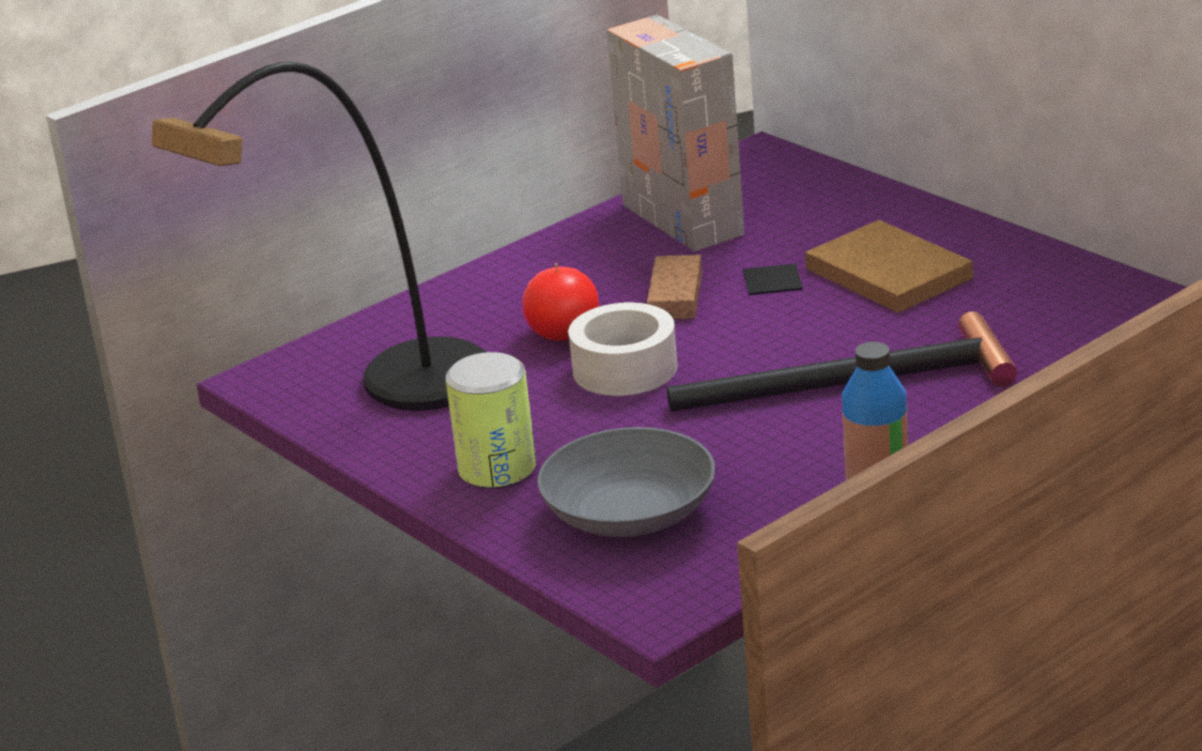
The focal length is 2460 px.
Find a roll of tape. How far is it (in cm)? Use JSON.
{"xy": [623, 348], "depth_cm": 242.7}
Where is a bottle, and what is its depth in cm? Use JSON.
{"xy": [872, 410], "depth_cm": 216.8}
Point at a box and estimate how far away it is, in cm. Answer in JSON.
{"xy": [676, 284], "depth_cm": 259.3}
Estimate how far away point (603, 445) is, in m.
2.304
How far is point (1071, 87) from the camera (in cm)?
255.5
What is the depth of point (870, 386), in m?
2.168
